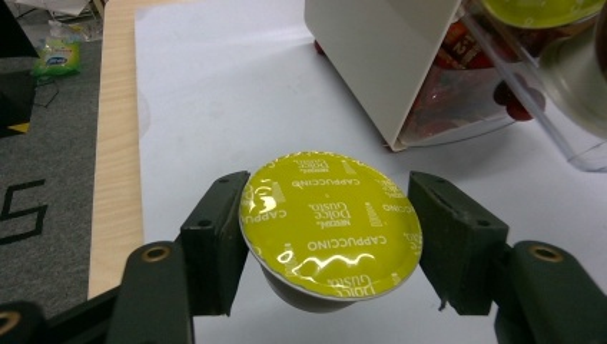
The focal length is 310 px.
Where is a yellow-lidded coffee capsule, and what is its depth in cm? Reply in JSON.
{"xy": [331, 232], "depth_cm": 8.3}
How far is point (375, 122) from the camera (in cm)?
21.0
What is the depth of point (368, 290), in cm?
7.4
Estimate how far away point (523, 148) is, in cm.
23.0
